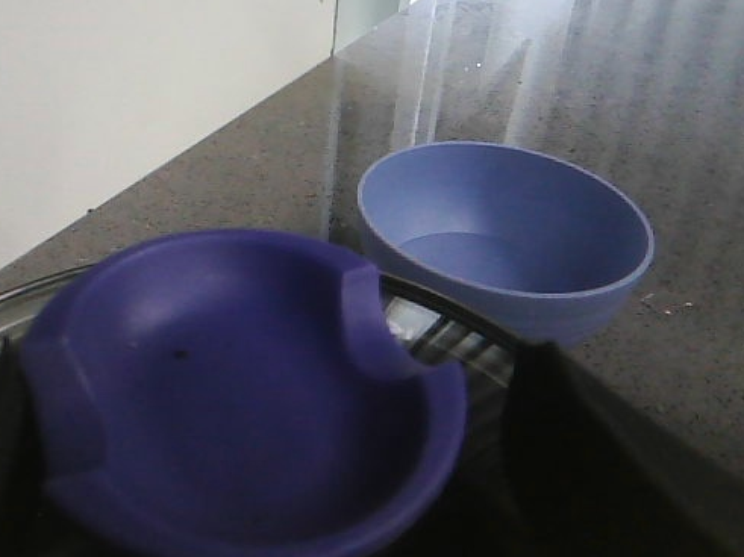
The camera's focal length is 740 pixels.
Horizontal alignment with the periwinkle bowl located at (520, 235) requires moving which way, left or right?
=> Right, judging by the image.
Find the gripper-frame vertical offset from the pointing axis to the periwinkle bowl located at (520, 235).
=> Move the gripper 12.2 cm down.
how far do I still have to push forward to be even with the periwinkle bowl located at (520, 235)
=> Looks like 31.4 cm.
